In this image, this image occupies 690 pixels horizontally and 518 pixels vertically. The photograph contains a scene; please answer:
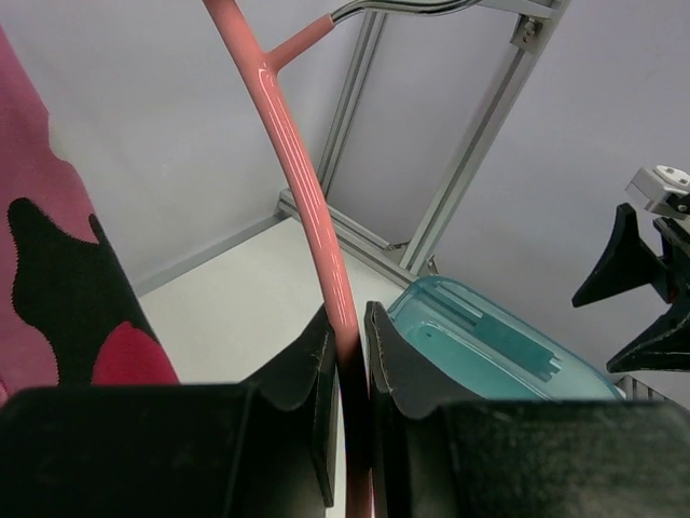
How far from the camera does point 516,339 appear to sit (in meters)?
0.690

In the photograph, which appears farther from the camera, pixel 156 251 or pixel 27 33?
pixel 156 251

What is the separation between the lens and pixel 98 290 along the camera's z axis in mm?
133

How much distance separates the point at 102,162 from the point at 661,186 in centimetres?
54.4

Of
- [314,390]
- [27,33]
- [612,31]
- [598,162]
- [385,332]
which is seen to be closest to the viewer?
[314,390]

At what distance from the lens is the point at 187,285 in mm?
629

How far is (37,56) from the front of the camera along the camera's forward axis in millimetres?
357

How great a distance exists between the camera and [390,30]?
0.747 m

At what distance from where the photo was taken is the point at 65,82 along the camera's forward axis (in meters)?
0.387

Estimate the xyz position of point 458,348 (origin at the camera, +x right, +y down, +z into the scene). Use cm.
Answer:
(18.2, 14.9, 70.9)

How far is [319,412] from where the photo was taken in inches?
2.97

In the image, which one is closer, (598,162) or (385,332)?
(385,332)

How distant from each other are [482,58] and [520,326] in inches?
17.51

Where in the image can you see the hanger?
(292, 162)

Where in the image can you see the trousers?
(43, 260)

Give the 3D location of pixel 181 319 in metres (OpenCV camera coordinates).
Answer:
(-0.234, 0.083, 0.580)

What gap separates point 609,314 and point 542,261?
0.487ft

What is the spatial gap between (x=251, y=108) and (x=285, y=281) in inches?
10.84

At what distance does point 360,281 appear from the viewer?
0.764 meters
